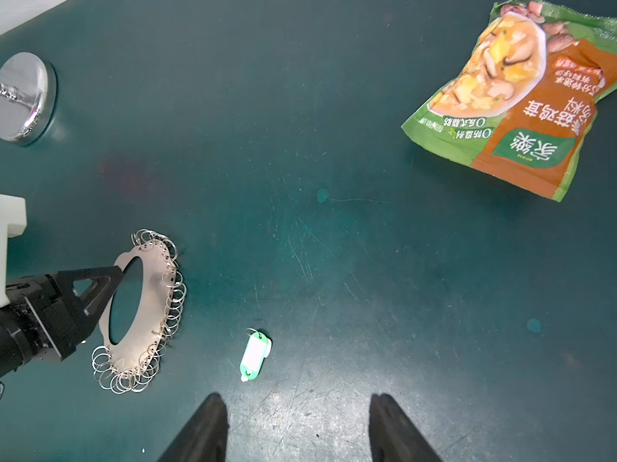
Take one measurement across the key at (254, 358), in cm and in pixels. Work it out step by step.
Physical size ≈ 5.1 cm
Edges: (251, 380), (260, 331)
Size in pixels = √((260 - 251)² + (380 - 331)²) = 50 px
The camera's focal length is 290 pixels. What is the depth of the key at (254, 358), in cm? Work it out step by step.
Depth = focal length · physical size / size in pixels = 290 · 5.1 / 50 = 29.6 cm
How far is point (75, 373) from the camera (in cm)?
40.8
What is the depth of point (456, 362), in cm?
24.9
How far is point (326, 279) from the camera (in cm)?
29.6
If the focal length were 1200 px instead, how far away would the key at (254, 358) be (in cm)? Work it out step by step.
Depth = focal length · physical size / size in pixels = 1200 · 5.1 / 50 = 122.4 cm
